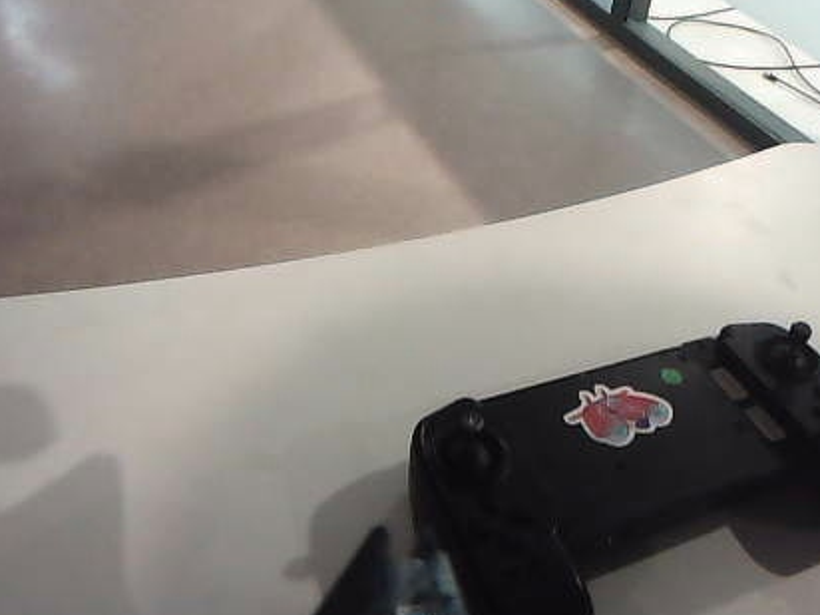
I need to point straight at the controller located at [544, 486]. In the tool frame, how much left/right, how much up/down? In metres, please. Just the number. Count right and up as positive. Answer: 0.03, -0.20
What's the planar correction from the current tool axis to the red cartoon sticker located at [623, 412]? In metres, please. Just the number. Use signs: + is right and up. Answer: 0.07, -0.21
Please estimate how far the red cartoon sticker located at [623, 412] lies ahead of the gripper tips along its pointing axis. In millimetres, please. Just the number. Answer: 252
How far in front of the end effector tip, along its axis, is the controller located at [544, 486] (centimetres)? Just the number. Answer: 20
